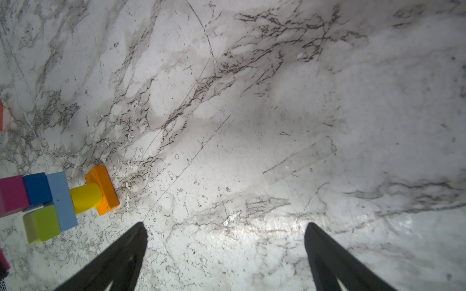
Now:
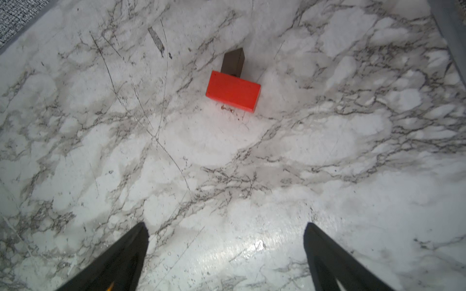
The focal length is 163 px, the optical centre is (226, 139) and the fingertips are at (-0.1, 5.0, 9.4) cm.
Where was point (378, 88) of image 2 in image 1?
out of view
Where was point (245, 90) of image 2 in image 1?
out of view
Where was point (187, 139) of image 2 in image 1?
out of view
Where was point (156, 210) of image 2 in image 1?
[165, 94]
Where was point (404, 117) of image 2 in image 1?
out of view
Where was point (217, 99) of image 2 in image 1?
out of view
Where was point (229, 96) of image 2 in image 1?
out of view
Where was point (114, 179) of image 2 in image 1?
[119, 54]
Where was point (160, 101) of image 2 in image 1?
out of view
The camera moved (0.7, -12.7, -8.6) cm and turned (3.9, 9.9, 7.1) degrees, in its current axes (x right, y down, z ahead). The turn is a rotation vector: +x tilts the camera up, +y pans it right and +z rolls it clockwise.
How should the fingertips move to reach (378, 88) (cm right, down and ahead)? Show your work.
Match in image 1: out of view, so can't triangulate
Estimated depth ≈ 18.1 cm
Right of the camera ≈ 16.9 cm
Down from the camera ≈ -5.4 cm
Offset = (right, down, depth) − fingertips = (16.9, -5.4, 18.1) − (-0.1, 5.0, 9.4) = (17.0, -10.4, 8.7) cm
Between the fingers? no
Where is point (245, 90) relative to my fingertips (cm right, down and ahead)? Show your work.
Match in image 1: out of view, so can't triangulate
Estimated depth ≈ 18.4 cm
Right of the camera ≈ 2.1 cm
Down from the camera ≈ -5.2 cm
Offset = (right, down, depth) − fingertips = (2.1, -5.2, 18.4) − (-0.1, 5.0, 9.4) = (2.2, -10.2, 9.0) cm
Between the fingers? no
